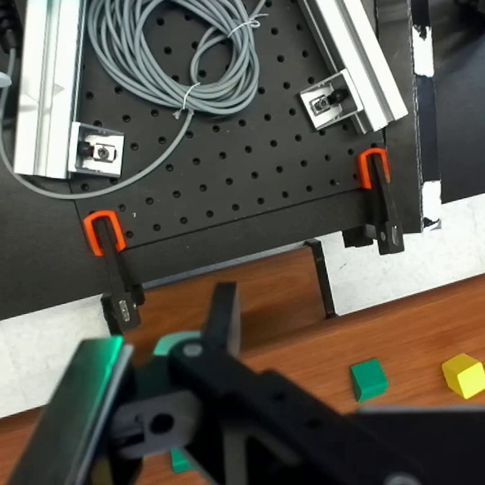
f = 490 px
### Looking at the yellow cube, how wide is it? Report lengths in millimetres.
about 42 millimeters

